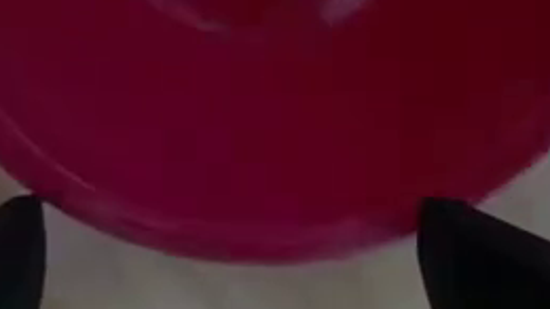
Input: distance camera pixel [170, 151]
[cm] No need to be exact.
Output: 11 cm.
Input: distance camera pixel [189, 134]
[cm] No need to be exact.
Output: 12 cm.
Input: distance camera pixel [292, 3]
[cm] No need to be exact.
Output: 13 cm.
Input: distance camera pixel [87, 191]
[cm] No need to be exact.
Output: 10 cm.
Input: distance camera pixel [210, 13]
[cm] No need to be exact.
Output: 13 cm.
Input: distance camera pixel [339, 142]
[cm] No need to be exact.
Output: 12 cm.
